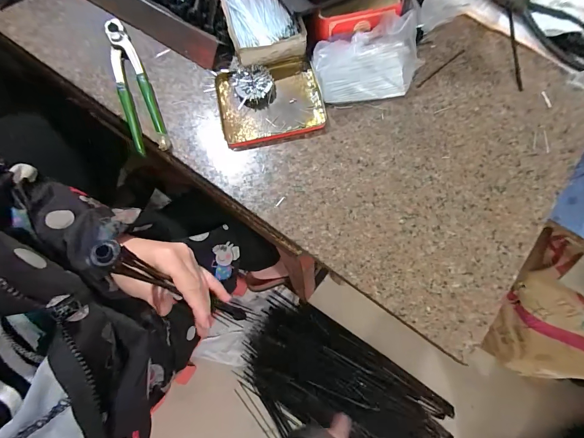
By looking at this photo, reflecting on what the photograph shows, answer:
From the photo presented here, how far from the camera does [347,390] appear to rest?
884 millimetres

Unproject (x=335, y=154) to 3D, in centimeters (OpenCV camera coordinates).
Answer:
(4.9, -7.2, 35.0)

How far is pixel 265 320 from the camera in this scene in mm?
1011

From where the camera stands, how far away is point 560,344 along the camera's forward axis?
2.405 feet

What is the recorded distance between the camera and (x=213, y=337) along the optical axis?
103.6 centimetres

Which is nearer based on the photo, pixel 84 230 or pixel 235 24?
pixel 84 230

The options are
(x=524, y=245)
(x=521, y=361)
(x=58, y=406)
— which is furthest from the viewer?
(x=521, y=361)

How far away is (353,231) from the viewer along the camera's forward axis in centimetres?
32.0

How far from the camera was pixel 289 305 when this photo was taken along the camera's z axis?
1033 mm

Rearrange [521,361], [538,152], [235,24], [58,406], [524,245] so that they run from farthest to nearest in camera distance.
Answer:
[521,361] > [235,24] > [538,152] > [524,245] > [58,406]

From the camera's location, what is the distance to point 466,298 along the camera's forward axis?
289mm

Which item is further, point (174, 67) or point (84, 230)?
point (174, 67)

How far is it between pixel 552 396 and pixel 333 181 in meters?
1.073

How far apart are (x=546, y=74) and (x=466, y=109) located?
113 mm

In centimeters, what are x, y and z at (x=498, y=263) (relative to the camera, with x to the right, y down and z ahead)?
(20.2, 4.4, 30.0)

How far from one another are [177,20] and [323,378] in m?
0.884

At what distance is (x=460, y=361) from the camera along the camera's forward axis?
10.82 inches

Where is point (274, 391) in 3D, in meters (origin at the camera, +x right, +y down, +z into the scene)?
(-0.051, 0.500, 0.898)

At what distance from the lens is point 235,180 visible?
0.349m

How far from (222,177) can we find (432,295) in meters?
0.249

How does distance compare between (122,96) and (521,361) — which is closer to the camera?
(122,96)

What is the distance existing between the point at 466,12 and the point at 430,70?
107 millimetres

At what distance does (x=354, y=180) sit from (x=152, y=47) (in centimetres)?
32.8
